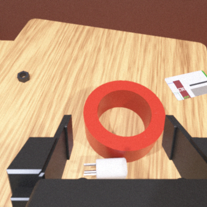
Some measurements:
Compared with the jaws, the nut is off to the left.
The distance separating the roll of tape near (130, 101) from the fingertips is 180 mm.
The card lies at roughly 355 mm from the camera.
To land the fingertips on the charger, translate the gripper 4 mm to the left, 92 mm down and 73 mm forward.
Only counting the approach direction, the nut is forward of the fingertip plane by 237 mm.
